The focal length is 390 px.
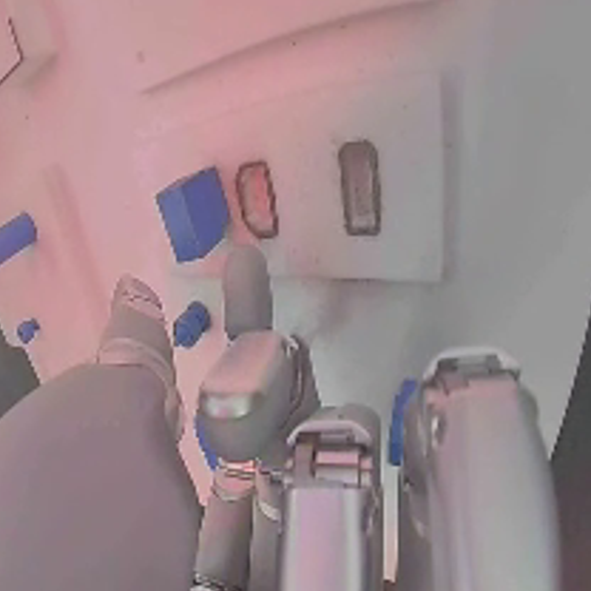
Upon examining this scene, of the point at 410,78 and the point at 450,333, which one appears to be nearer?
the point at 410,78

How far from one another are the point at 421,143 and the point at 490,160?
0.021 meters

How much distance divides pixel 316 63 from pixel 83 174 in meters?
0.123

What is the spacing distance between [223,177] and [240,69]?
0.031 meters

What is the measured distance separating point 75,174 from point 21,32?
0.064m

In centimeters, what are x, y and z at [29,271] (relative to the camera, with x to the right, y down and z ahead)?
(-16.7, -1.8, 20.7)

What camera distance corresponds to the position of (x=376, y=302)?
143 mm

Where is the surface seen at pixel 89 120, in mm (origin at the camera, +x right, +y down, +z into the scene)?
(-89, -68, 155)

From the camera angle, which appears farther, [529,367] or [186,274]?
[186,274]

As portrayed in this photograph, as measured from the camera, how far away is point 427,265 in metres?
0.123

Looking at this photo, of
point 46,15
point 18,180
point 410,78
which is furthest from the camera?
point 18,180

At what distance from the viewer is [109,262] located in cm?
18.9

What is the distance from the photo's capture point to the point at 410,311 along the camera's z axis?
139mm

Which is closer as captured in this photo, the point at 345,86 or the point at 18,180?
the point at 345,86

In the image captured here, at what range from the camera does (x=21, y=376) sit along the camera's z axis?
32.4cm

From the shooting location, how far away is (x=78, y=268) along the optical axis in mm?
191

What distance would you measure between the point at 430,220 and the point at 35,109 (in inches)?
7.38

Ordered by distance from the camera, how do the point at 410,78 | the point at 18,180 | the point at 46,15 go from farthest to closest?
the point at 18,180
the point at 46,15
the point at 410,78

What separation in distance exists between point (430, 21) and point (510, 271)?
63mm

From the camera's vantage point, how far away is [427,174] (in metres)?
0.113

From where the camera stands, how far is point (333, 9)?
102 mm

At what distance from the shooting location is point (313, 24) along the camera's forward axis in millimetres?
106

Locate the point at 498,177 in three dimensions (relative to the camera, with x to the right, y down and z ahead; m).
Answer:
(0.061, -0.029, 0.111)
